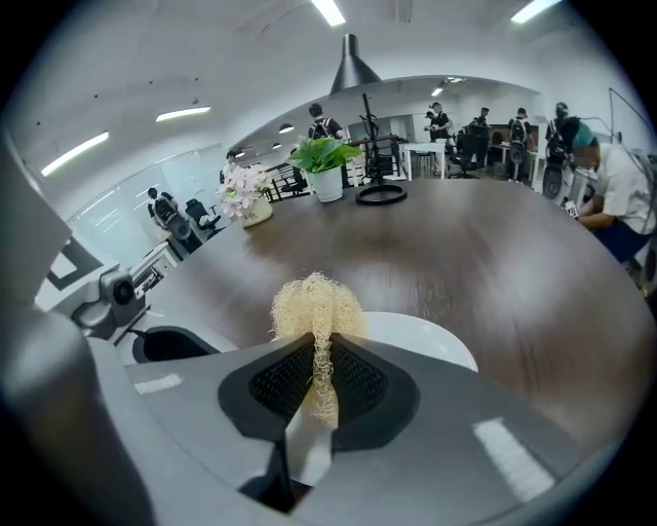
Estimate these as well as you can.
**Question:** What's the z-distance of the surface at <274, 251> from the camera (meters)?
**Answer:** 0.302

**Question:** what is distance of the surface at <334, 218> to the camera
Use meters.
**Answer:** 0.356

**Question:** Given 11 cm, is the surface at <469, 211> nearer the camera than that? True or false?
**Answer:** False

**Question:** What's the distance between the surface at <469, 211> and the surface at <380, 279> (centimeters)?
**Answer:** 25.7

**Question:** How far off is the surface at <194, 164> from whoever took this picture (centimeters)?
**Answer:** 284.1

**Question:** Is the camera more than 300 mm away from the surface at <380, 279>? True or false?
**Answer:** False

